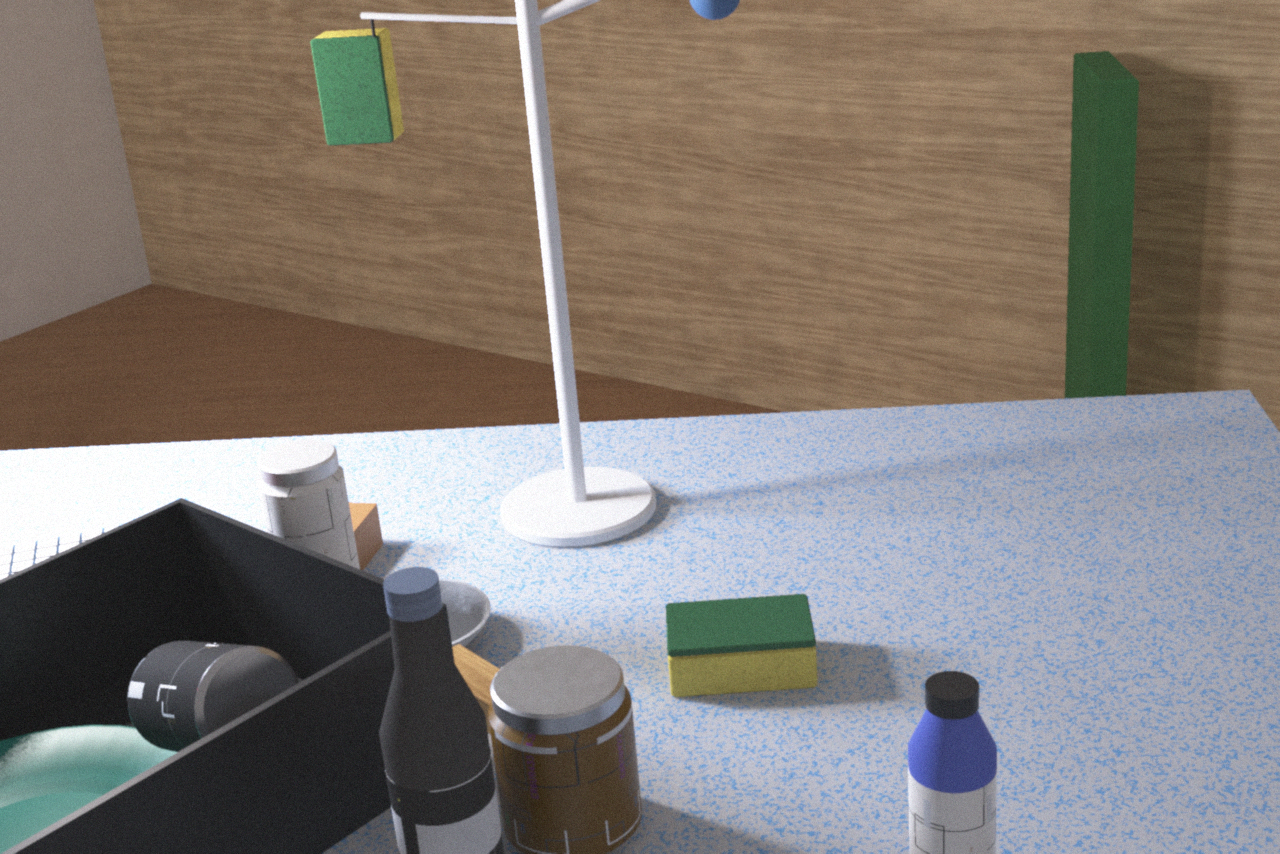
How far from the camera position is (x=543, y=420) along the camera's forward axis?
3.79 m

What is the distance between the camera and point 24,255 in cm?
460.8

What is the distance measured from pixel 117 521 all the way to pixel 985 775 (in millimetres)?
910

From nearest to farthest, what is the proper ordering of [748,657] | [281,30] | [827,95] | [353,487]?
[748,657], [353,487], [827,95], [281,30]

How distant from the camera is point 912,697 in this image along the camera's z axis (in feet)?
3.86

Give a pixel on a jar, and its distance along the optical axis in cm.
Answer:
(565, 752), 99.9 cm

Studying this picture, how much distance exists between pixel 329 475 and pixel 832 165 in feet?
7.60

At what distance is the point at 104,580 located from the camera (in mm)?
1248

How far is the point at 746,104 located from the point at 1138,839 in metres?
2.64

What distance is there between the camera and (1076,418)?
158.5cm

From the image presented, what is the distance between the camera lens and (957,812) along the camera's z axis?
945mm

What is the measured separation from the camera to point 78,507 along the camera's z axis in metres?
1.58

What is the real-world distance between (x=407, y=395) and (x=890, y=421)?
251.6cm

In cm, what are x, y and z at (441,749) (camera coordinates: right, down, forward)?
(-10.8, 17.6, 91.5)

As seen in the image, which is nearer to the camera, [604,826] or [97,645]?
[604,826]

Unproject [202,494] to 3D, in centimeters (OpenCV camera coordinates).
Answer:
(-41.3, 6.4, 158.2)

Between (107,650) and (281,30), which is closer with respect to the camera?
(107,650)

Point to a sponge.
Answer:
[357,86]

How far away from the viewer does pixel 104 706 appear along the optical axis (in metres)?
1.24
